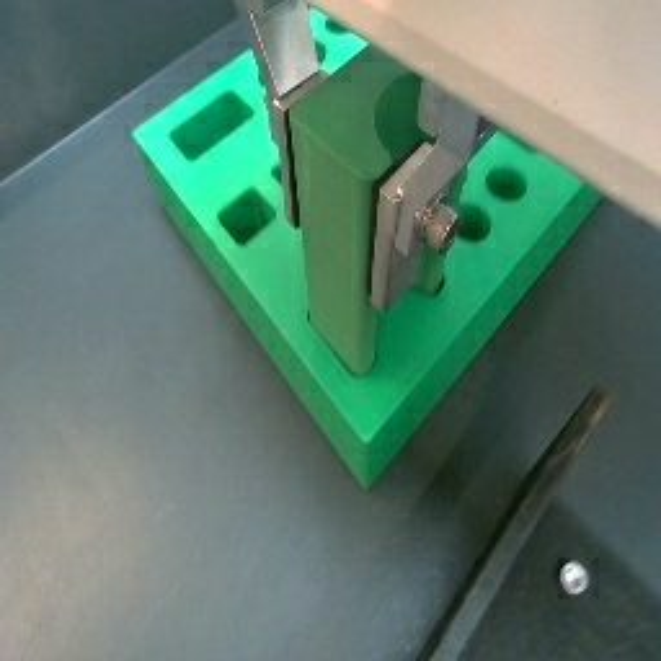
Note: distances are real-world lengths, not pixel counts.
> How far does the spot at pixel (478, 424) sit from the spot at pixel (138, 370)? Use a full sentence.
As the crow flies, the spot at pixel (138, 370) to the spot at pixel (478, 424) is 0.202 meters.
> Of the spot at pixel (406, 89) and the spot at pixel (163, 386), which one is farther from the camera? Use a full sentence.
Of the pair the spot at pixel (163, 386) and the spot at pixel (406, 89), the one farther out is the spot at pixel (163, 386).
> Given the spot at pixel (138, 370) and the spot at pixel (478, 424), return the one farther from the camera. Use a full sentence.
When the spot at pixel (138, 370) and the spot at pixel (478, 424) are compared by camera distance, the farther is the spot at pixel (138, 370).
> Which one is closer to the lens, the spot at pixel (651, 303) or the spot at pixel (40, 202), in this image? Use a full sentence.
Of the two, the spot at pixel (651, 303) and the spot at pixel (40, 202), the one nearest the camera is the spot at pixel (651, 303).
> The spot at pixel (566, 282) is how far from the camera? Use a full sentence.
The distance between the lens and the spot at pixel (566, 282) is 0.250 meters.
